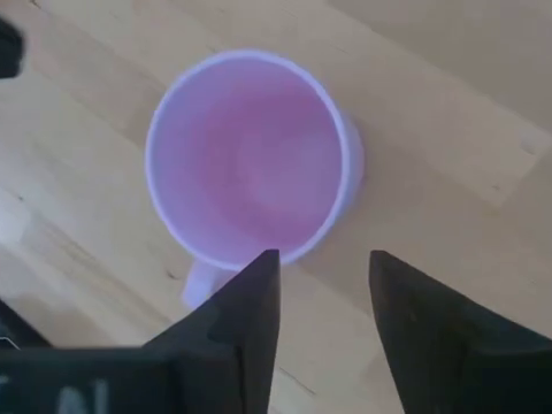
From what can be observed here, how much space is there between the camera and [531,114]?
19.2 centimetres

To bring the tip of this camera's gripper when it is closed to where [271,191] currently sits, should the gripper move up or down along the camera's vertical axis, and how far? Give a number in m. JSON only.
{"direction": "up", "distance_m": 0.027}

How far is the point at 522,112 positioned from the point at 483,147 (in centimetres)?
2.7

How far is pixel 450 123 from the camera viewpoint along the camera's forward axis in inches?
8.08

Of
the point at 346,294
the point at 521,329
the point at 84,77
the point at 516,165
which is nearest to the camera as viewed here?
the point at 521,329

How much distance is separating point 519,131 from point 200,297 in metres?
0.222

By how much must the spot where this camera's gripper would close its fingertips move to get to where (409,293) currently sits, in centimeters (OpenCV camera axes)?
(1.2, 0.0, -3.0)

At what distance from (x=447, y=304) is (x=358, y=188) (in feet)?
0.515

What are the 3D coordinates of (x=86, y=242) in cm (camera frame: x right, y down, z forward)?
(-14.5, 2.7, 29.7)

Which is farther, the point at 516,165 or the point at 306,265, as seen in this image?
the point at 306,265

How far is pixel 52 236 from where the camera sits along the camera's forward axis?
0.308 metres

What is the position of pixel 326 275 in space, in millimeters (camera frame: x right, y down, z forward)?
(32, 43, 238)

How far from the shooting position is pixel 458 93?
0.202 meters

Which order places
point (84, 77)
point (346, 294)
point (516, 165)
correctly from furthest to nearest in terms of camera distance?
1. point (84, 77)
2. point (346, 294)
3. point (516, 165)

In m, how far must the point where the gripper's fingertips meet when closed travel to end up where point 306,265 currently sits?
0.135

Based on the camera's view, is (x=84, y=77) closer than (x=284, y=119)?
No

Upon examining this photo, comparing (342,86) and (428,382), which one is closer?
(428,382)

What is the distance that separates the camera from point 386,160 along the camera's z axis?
0.218 meters

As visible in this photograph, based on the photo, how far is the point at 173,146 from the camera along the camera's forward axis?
15.9cm

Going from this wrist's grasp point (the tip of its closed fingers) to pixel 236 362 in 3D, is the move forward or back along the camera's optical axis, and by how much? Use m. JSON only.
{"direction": "back", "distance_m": 0.055}

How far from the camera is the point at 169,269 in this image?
0.902 feet

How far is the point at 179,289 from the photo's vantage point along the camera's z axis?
27.4 cm

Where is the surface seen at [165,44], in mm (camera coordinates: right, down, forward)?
(-74, -110, 256)

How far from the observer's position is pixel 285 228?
204 mm

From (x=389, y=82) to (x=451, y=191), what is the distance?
2.85 inches

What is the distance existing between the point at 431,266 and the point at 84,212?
252mm

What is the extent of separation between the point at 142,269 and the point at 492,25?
0.274m
